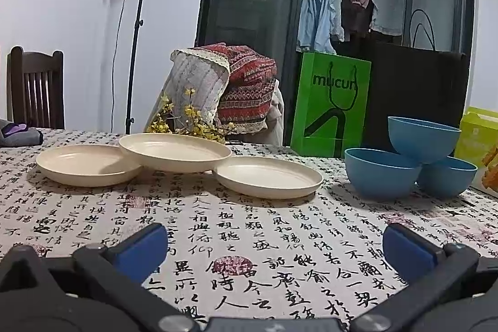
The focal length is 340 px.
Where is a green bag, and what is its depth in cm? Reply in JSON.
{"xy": [333, 83], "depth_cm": 87.8}
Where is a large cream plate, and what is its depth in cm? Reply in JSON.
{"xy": [74, 164], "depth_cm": 53.8}
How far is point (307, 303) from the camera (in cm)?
28.3
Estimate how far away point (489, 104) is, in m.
2.819
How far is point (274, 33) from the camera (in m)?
2.379
